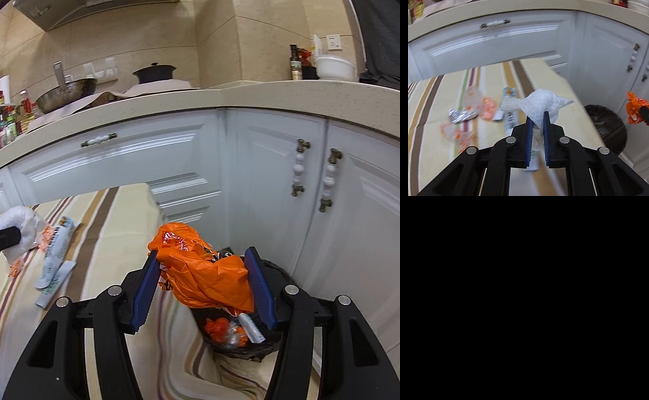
* **depth of pixel 479,136:** 21.6 cm.
* **depth of the crumpled white wipe at 540,105:** 12.9 cm.
* **pixel 579,84 or the crushed silver foil wrapper at 461,115 in front:** The crushed silver foil wrapper at 461,115.
